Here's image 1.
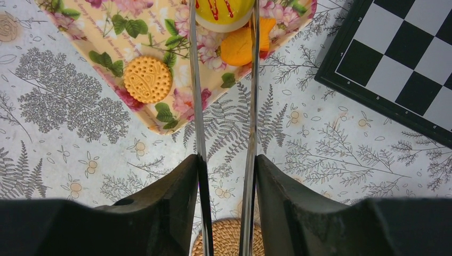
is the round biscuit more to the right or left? left
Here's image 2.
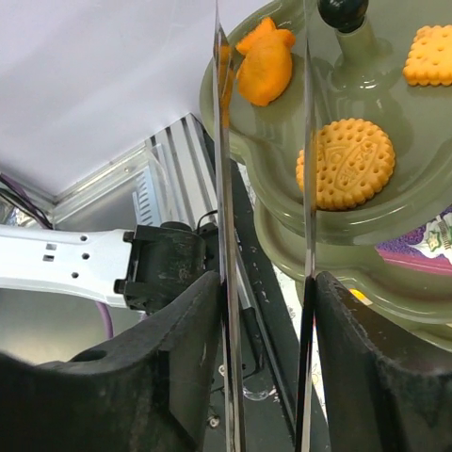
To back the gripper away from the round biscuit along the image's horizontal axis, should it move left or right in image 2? left
